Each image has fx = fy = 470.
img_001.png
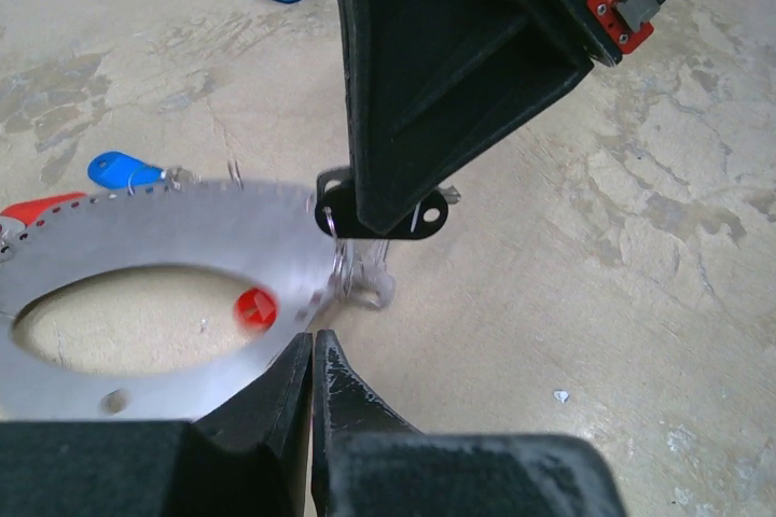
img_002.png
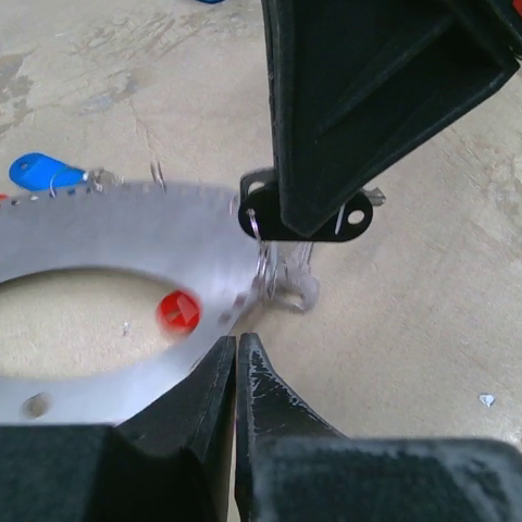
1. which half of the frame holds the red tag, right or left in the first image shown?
left
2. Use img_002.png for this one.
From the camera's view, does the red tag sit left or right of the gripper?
left
